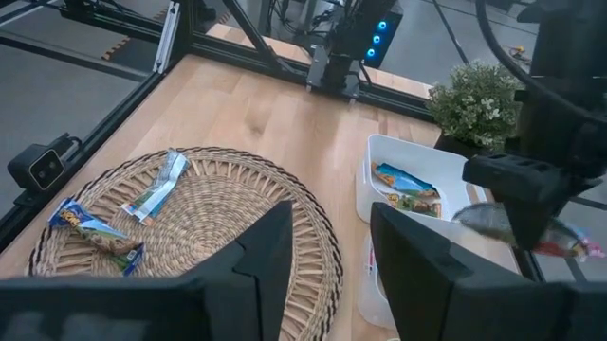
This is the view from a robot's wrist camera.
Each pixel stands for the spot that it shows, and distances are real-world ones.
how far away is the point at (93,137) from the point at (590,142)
24 inches
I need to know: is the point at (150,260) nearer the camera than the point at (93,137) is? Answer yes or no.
yes
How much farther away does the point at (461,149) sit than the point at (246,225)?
5 inches
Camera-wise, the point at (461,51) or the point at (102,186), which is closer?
the point at (102,186)
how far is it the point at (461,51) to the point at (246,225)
153 inches
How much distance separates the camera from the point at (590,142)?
9 inches
